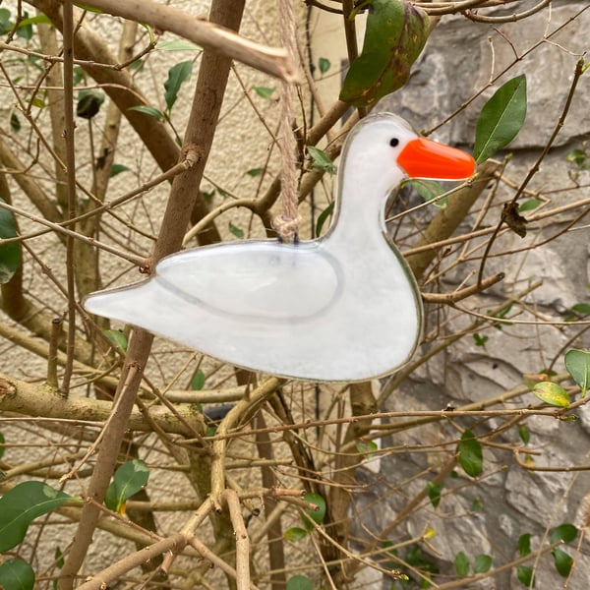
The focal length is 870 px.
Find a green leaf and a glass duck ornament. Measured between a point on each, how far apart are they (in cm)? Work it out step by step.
Green leaf: at (501, 118), depth ≈ 31.5 cm
Glass duck ornament: at (303, 281), depth ≈ 27.6 cm
Offset in the image plane ≈ 9.3 cm
Depth offset = 31.5 - 27.6 = 3.9 cm
Distance = sqrt(offset in the image plane^2 + depth offset^2) = sqrt(9.3^2 + 3.9^2) = 10.1 cm
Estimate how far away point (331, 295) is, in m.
0.279
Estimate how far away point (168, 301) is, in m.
0.279
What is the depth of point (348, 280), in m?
0.279
